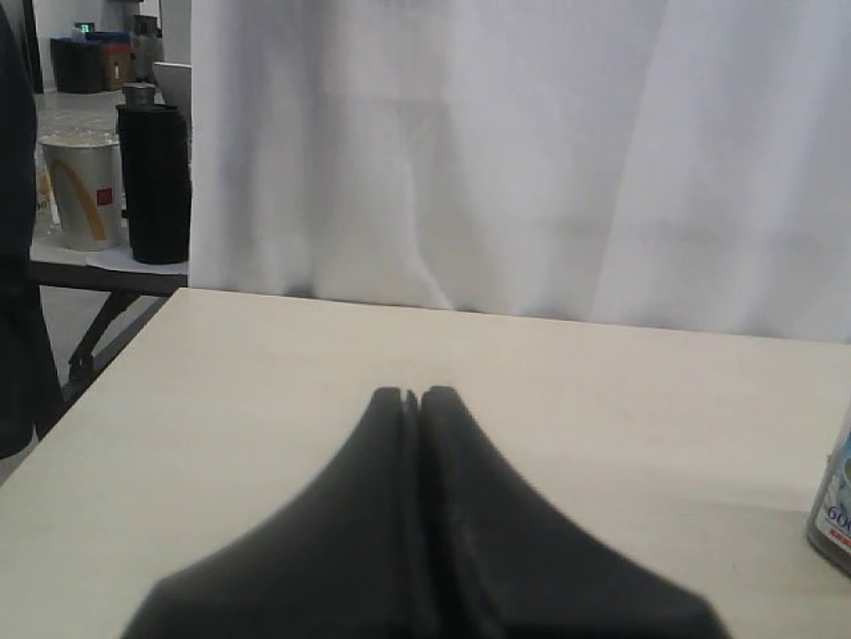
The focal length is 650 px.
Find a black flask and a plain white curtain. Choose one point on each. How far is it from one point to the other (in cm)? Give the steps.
Black flask: at (157, 180), depth ~ 77.6 cm
Plain white curtain: at (532, 161), depth ~ 64.5 cm
Gap in the image plane ~ 42.1 cm
Depth gap = 77.6 - 64.5 = 13.1 cm
Distance = sqrt(gap in the image plane**2 + depth gap**2) = sqrt(42.1**2 + 13.1**2) = 44.1 cm
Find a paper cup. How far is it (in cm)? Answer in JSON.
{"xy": [83, 193], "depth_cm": 78.2}
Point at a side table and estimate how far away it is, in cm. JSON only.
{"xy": [93, 272], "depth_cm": 78.0}
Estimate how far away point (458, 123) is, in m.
0.628
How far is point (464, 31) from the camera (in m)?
0.594
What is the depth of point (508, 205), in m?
0.664
